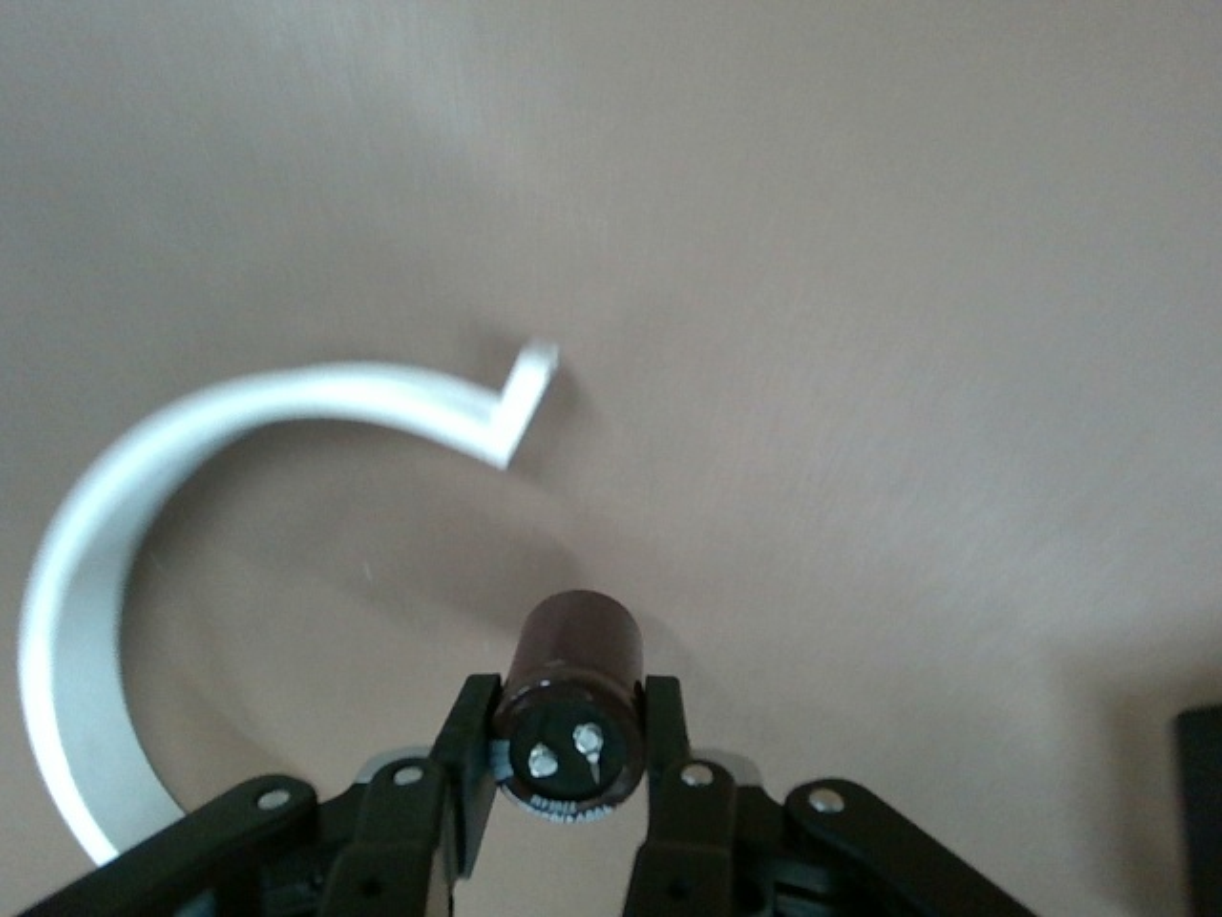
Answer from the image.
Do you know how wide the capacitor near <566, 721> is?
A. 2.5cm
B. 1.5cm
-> A
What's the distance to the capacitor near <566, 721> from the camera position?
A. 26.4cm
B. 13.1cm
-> B
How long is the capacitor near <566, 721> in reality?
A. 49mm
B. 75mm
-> A
